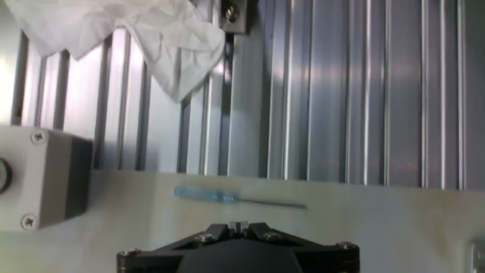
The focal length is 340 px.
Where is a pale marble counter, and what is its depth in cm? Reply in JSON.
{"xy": [394, 227], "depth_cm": 33.6}
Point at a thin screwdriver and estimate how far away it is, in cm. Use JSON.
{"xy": [236, 199], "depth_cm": 33.1}
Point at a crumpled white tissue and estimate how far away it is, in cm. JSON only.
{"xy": [144, 38], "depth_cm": 33.5}
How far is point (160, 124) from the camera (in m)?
0.335
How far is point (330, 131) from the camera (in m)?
0.343
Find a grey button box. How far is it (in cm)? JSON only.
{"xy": [42, 178], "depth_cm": 24.4}
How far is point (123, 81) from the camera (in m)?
0.336
